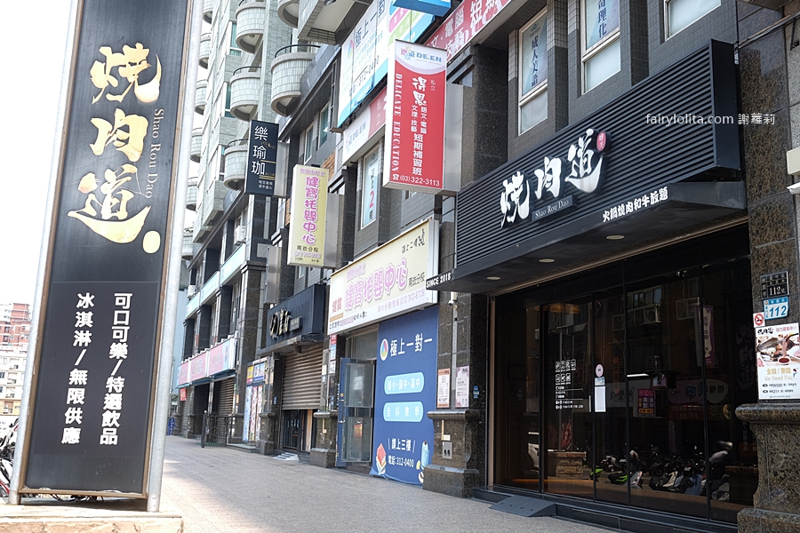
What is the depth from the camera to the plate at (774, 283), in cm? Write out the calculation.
Edges: (760, 285), (788, 285)
Real span across the line of sight ≈ 23.1 cm
Apparent span = 788 - 760 = 28 px
Focal length ≈ 780 px
Distance from the camera = focal length · real span / apparent span = 780 · 23.1 / 28 = 643.5 cm
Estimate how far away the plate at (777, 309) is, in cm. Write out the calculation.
Edges: (763, 307), (788, 307)
Real span across the line of sight ≈ 21.1 cm
Apparent span = 788 - 763 = 25 px
Distance from the camera = focal length · real span / apparent span = 780 · 21.1 / 25 = 658.3 cm
